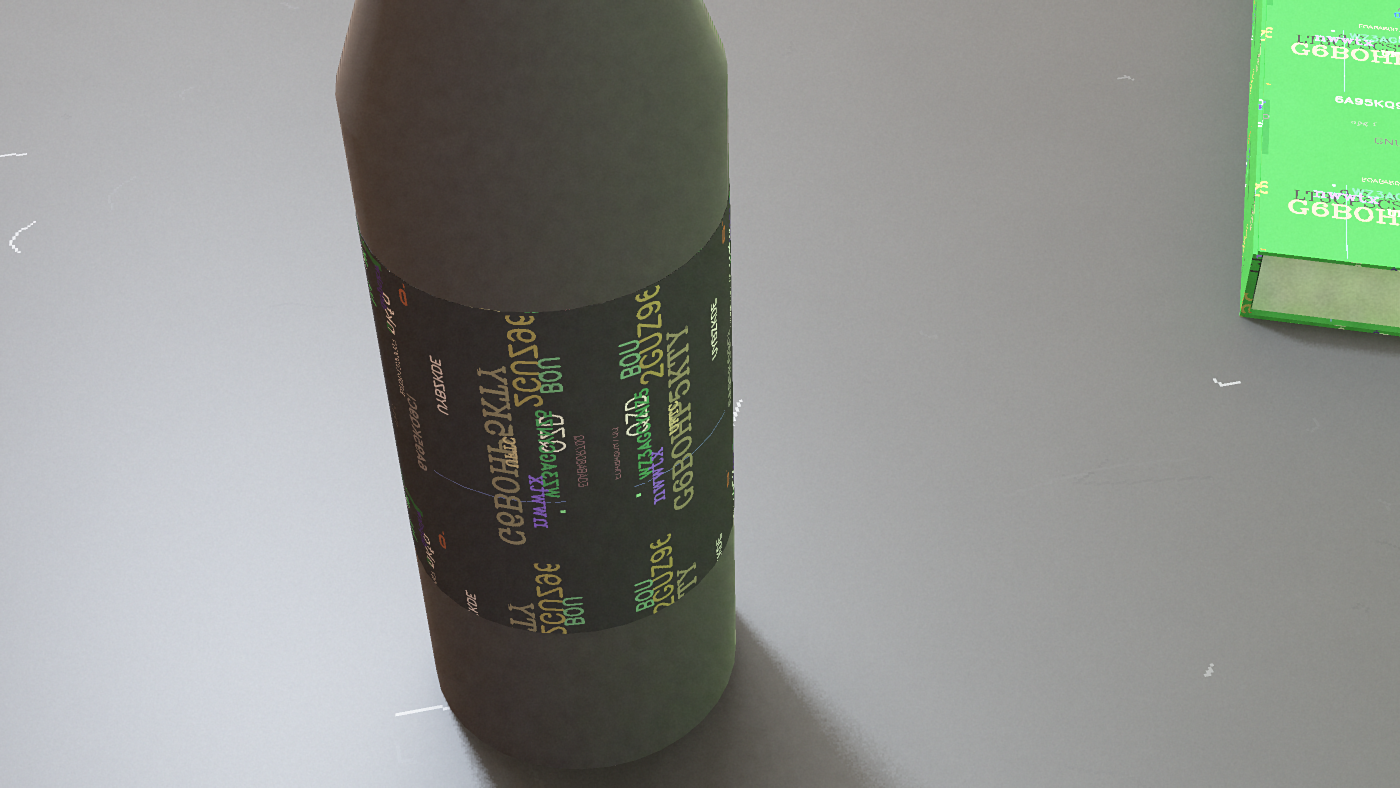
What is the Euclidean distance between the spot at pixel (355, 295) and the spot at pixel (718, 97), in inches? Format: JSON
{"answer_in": 7.9}
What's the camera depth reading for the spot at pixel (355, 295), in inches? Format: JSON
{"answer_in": 19.1}
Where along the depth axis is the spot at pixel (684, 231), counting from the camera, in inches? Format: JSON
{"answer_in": 12.1}
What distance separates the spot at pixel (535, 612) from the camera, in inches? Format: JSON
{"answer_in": 13.9}
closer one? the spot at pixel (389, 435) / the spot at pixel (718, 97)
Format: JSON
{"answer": "spot at pixel (718, 97)"}
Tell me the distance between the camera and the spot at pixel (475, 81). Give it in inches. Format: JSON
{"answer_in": 11.2}
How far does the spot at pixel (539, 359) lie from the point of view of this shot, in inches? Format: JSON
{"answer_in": 12.3}
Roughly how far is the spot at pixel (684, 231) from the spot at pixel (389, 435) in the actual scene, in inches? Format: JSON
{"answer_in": 6.3}
